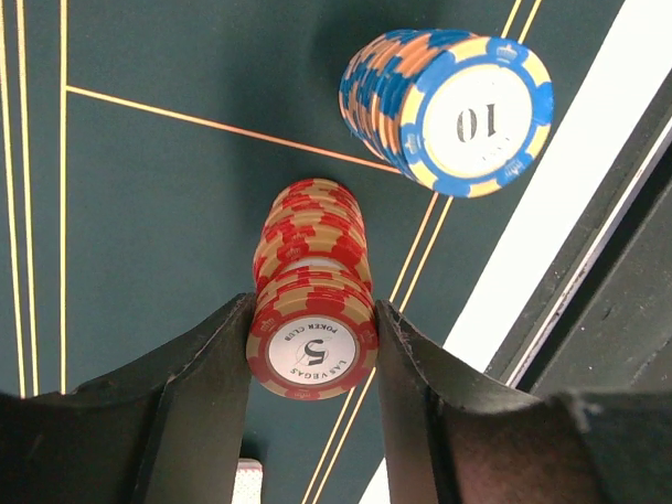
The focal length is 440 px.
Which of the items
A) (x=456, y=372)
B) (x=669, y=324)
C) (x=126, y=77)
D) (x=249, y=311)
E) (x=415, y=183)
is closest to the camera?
(x=456, y=372)

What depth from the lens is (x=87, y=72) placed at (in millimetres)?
151

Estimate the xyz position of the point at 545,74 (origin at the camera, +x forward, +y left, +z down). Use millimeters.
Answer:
(106, -51, -43)

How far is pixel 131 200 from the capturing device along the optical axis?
0.176m

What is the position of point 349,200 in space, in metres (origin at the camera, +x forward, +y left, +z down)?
(0.172, -0.005, -0.020)

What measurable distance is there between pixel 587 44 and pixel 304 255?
0.140m

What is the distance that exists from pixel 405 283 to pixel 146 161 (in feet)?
0.421

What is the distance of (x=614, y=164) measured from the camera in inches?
7.82

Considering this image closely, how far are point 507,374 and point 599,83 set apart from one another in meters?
0.169

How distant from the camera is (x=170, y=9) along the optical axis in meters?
0.146

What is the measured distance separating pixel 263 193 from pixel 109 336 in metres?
0.106

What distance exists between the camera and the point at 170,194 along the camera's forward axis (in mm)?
177

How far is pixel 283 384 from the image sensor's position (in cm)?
12.9

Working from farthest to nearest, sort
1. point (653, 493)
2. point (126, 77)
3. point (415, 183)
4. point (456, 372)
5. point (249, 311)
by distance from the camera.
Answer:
1. point (415, 183)
2. point (126, 77)
3. point (249, 311)
4. point (456, 372)
5. point (653, 493)

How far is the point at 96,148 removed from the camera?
0.539 ft

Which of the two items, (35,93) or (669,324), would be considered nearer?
(35,93)

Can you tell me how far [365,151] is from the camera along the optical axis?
179 mm

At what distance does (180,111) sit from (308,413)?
6.96 inches

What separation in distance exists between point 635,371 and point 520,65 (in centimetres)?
24.7

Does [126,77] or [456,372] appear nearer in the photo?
[456,372]

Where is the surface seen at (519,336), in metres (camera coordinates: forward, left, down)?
(0.250, -0.105, 0.049)

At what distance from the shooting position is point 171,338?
0.697 ft

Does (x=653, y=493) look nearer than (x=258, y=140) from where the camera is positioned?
Yes
